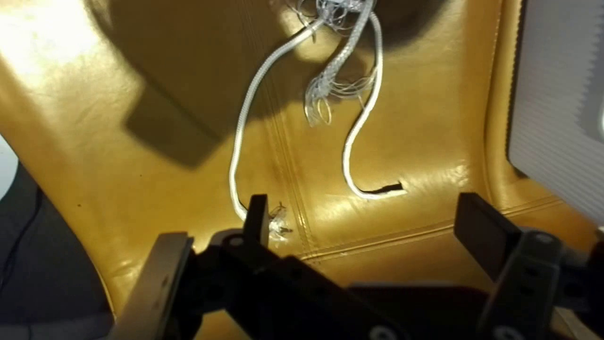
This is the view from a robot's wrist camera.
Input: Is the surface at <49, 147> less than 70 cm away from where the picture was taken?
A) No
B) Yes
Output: B
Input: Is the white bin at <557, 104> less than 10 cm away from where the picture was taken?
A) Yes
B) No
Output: B
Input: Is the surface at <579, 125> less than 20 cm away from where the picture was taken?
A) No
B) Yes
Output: A
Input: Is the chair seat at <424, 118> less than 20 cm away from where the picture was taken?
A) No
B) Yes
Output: A
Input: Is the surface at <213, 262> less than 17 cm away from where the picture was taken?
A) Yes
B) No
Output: A
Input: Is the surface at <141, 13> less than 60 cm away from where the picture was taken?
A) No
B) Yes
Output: B
